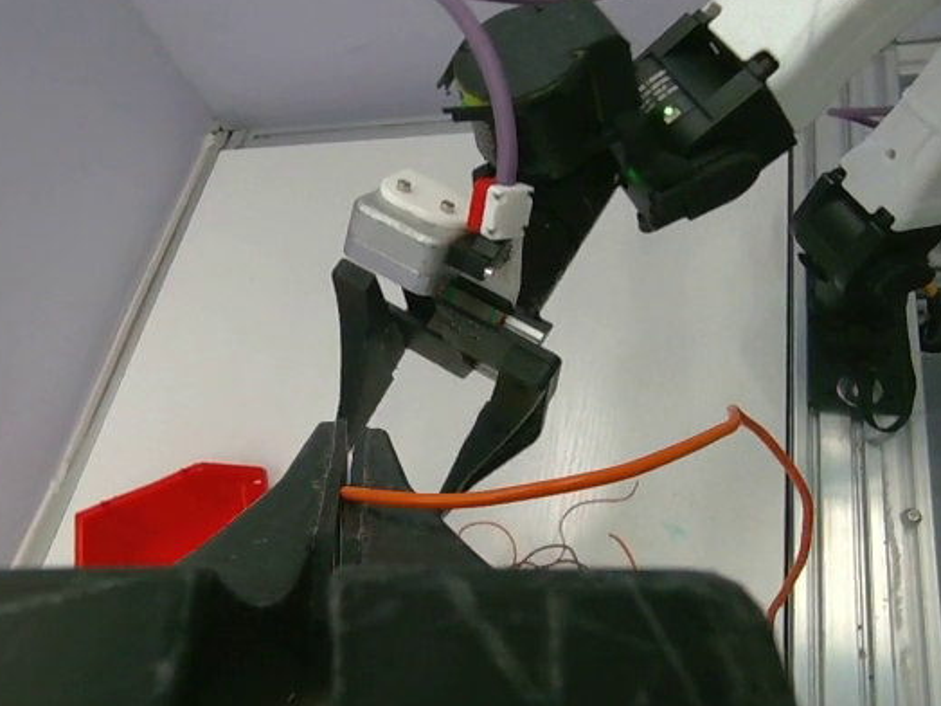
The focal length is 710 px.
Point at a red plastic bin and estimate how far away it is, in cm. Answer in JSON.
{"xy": [153, 524], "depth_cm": 70.5}
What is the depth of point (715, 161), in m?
0.328
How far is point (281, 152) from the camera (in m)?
0.950
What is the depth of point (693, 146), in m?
0.321
